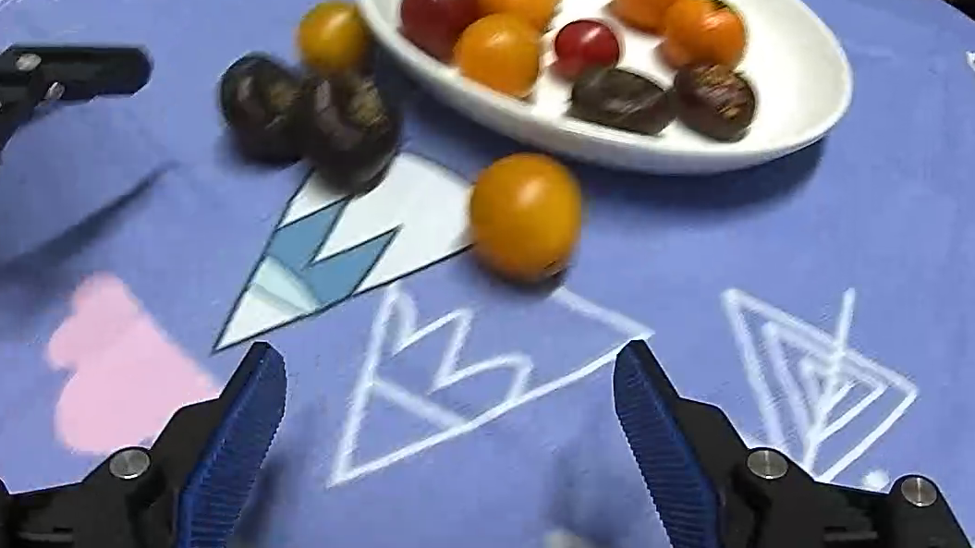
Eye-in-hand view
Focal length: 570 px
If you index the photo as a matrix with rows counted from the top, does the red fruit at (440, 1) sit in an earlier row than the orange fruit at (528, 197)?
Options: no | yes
yes

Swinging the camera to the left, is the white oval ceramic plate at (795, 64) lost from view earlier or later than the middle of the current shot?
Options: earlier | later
earlier

